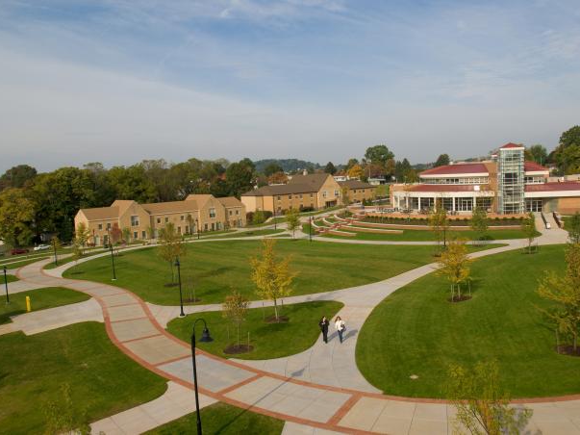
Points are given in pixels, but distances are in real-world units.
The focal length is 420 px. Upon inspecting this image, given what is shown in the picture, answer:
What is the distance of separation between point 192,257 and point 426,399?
41463 millimetres

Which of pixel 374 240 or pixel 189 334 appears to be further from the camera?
pixel 374 240

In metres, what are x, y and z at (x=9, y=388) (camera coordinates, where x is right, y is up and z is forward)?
(-13.45, -8.18, 20.29)

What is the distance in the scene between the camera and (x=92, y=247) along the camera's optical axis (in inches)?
2790

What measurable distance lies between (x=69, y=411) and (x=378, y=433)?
31.7ft

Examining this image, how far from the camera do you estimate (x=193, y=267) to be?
47.2 m

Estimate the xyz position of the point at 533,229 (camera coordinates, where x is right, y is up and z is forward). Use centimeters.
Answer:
(2452, -123, 4254)

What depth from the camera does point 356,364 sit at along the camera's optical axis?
65.9 ft

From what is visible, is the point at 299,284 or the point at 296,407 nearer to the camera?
the point at 296,407

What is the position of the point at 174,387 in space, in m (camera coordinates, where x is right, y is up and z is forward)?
(-5.17, -7.61, 18.97)

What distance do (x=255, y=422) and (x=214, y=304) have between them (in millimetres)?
16903

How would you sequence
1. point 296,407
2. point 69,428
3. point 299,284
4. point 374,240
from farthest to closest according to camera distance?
point 374,240
point 299,284
point 296,407
point 69,428

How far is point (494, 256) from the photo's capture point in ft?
135

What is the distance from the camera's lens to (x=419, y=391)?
17011 millimetres

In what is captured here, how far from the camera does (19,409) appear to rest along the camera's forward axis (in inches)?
713

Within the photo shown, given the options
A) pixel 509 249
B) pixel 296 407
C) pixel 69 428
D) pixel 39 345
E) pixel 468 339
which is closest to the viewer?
pixel 69 428

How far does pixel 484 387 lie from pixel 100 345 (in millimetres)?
21701

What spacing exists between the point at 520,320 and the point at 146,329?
73.3ft

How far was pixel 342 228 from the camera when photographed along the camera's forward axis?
224 feet

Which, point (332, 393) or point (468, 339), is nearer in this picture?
point (332, 393)

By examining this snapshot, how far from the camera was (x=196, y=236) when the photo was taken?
3110 inches

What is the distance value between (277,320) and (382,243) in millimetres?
31154

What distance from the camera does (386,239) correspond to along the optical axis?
189ft
